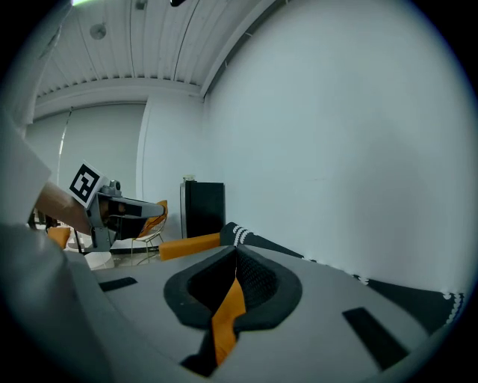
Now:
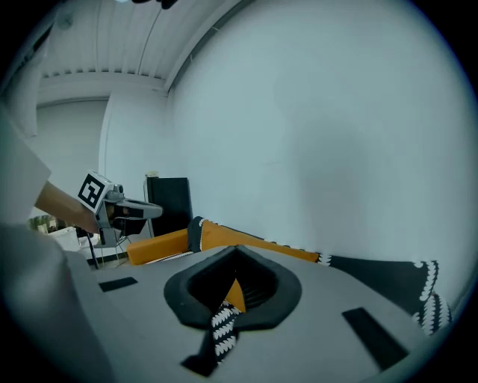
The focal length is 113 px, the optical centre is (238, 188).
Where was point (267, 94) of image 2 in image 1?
[315, 104]
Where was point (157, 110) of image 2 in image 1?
[193, 115]
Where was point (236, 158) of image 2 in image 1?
[280, 169]
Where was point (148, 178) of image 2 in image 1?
[186, 181]
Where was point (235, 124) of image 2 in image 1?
[280, 134]
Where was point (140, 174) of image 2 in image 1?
[177, 176]
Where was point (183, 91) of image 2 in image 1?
[219, 97]
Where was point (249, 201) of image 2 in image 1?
[291, 215]
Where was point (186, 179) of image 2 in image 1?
[222, 184]
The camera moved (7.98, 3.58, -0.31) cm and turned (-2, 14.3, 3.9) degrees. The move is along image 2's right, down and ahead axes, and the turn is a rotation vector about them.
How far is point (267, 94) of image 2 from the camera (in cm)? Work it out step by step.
In image 1: (315, 104)
Lens distortion: too large to triangulate
Depth ≈ 44.1 cm
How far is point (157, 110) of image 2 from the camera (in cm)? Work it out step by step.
In image 1: (193, 115)
Lens distortion: too large to triangulate
Depth ≈ 136.9 cm
